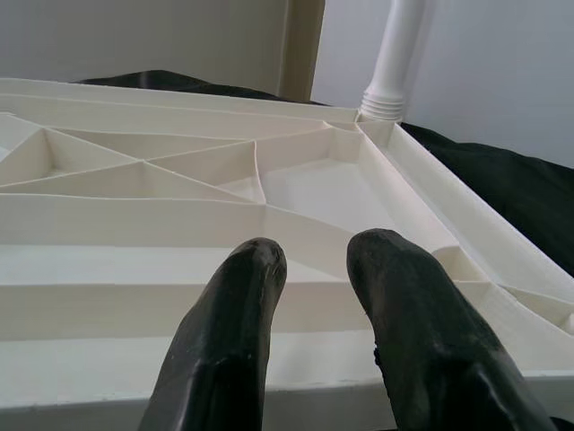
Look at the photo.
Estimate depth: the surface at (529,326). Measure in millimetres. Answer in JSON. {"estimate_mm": 145}
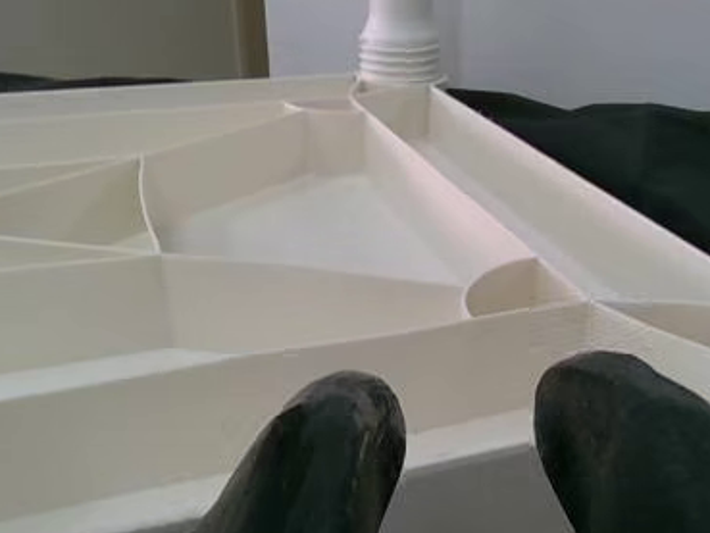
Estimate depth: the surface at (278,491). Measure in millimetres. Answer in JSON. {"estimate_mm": 68}
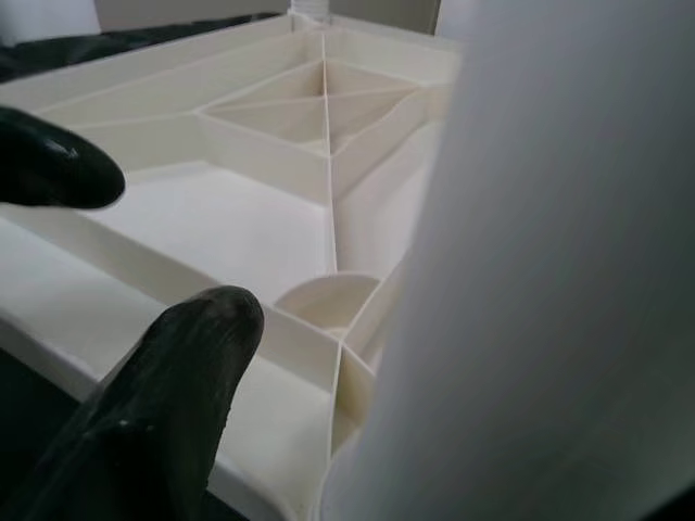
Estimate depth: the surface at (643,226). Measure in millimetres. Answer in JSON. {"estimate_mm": 51}
